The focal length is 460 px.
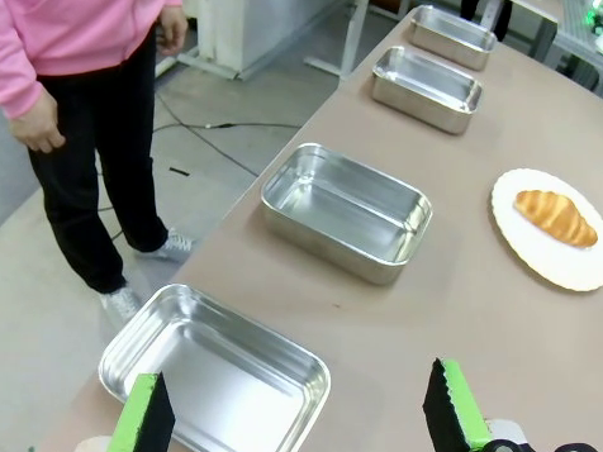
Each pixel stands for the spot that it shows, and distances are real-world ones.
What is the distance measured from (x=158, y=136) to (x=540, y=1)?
171.0 cm

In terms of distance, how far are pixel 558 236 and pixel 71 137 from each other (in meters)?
0.865

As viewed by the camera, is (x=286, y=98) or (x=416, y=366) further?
(x=286, y=98)

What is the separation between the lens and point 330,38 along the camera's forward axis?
2.759 metres

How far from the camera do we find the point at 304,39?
8.905 feet

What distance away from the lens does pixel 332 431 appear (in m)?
0.407

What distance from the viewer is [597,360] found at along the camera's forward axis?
492mm

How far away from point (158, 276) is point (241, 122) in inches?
36.68

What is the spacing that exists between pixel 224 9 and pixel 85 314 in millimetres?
1593

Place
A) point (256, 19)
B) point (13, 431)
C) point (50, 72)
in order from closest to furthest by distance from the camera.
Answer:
point (50, 72)
point (13, 431)
point (256, 19)

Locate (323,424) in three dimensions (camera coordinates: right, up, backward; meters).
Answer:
(0.023, -0.190, -0.411)

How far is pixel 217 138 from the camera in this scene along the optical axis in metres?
1.989

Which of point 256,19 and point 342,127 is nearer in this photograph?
point 342,127

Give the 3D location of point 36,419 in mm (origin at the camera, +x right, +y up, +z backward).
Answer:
(-759, -541, -1069)

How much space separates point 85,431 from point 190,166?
5.140 ft

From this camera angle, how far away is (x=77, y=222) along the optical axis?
3.256ft

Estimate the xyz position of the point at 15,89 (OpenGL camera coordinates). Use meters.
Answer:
(-0.397, 0.204, -0.541)

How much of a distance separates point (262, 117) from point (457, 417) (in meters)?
2.108

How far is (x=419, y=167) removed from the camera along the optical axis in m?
0.663

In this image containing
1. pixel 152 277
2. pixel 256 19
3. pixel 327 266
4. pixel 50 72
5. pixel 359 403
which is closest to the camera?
pixel 359 403

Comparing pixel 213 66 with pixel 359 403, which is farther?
pixel 213 66

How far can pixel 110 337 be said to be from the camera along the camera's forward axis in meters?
1.284

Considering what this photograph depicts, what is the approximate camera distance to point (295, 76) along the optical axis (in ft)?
7.884
